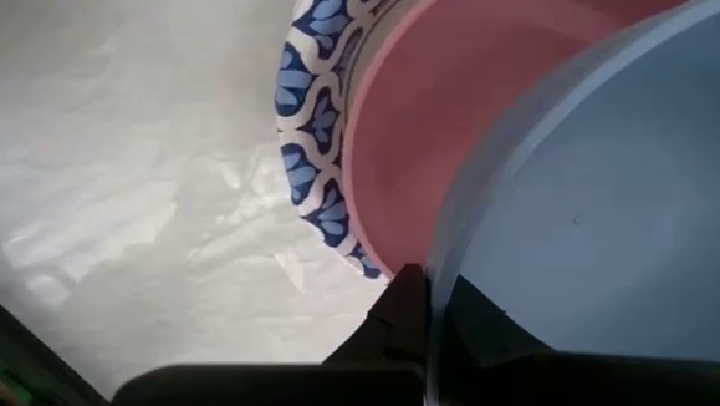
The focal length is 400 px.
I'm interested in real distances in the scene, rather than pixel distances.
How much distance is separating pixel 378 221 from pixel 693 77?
114 millimetres

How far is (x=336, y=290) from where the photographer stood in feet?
0.900

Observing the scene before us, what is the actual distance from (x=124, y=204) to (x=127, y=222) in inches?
0.43

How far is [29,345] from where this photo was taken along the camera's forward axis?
25.5 centimetres

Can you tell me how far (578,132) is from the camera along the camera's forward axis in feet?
0.345

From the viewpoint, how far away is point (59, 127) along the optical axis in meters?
0.215

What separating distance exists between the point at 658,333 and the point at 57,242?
295 millimetres

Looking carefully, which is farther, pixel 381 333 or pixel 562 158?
pixel 562 158

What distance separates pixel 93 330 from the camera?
0.846 feet

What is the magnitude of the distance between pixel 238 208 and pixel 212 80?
0.073m

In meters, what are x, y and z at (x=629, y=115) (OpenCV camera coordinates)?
(0.073, -0.024, 0.105)

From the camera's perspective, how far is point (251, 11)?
0.676ft

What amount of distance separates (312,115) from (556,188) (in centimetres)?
10.3

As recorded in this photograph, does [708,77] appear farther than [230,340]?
No

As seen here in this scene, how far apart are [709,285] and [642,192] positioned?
0.135 ft

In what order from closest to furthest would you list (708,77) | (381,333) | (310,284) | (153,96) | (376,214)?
1. (381,333)
2. (708,77)
3. (376,214)
4. (153,96)
5. (310,284)

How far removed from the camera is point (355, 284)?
0.902 ft

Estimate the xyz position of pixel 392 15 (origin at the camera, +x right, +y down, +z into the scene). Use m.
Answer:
(0.015, -0.086, 0.188)

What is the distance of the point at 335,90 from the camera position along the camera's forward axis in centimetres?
18.6

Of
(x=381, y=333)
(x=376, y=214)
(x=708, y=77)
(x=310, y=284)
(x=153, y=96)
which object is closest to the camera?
(x=381, y=333)

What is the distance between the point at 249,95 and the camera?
8.70 inches

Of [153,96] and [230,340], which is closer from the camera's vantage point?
[153,96]

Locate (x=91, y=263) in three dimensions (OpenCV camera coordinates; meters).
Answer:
(-0.159, 0.036, 0.245)
